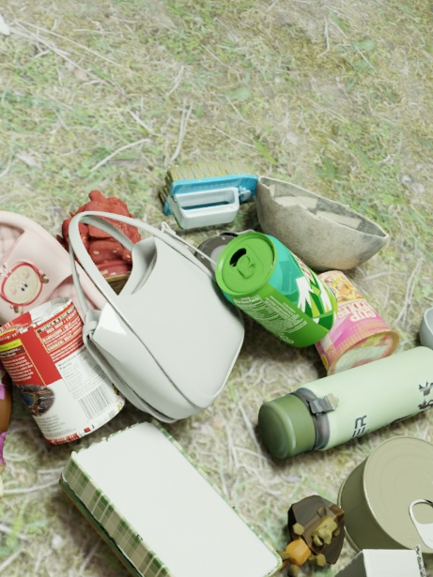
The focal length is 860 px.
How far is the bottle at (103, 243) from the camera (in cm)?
96.2
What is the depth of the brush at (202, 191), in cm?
108.5
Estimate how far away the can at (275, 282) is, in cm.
94.7
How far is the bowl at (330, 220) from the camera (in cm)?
107.6
